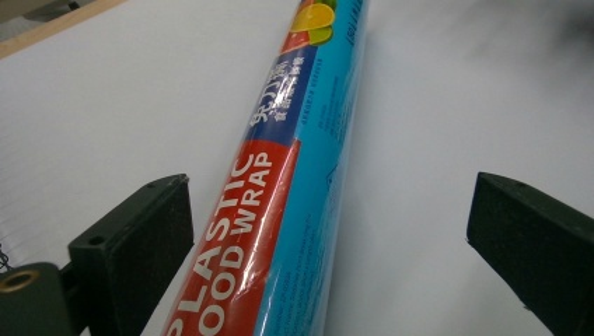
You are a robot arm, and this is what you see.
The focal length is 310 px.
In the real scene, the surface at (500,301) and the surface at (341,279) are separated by 2.9 in, point to point.
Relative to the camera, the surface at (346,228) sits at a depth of 6.7 in.
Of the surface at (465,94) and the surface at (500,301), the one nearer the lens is the surface at (500,301).
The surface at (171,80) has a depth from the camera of 10.5 in.
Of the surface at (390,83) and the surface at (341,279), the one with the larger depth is the surface at (390,83).
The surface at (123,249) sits 2.4 in from the camera.
